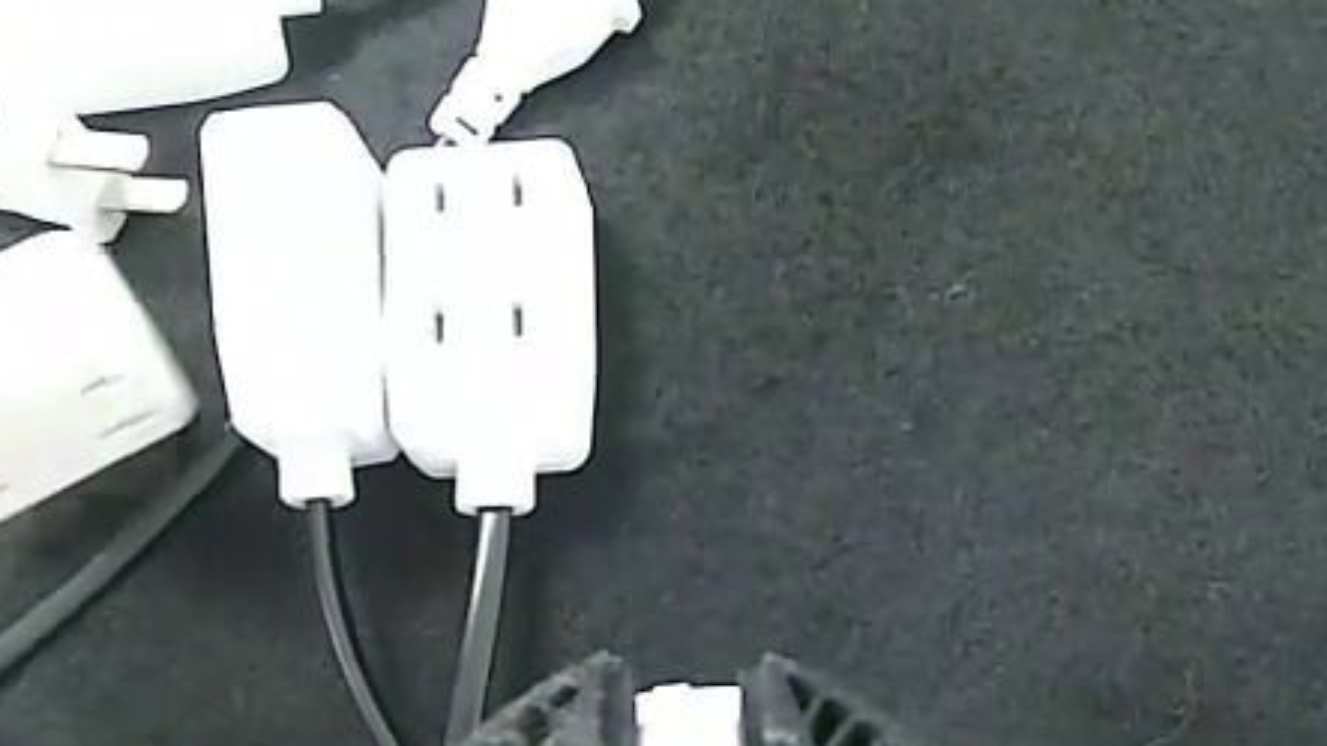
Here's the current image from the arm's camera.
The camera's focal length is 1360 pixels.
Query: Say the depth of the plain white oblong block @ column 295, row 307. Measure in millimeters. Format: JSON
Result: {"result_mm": 193}
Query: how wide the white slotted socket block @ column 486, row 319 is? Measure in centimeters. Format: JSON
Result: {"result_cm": 3.1}
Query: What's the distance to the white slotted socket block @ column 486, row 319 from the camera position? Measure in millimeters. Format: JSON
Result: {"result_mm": 201}
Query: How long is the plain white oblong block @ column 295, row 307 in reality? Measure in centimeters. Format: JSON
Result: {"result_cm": 5.7}
